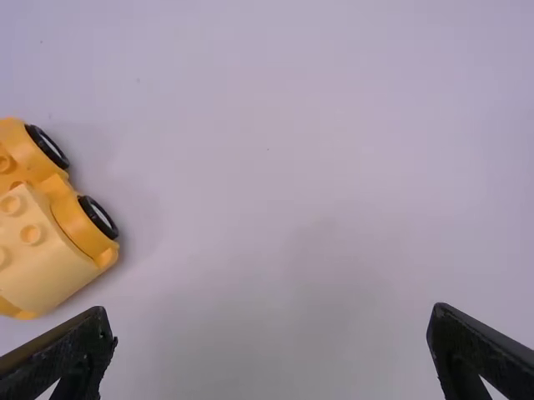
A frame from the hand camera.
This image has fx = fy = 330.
Robot self-check: advance 2 centimeters in gripper direction; still short of the paler block @ (37, 251)? Answer yes or no.
=> yes
Compared with the jaws, is the paler block @ (37, 251) on the left or the right?
=> left
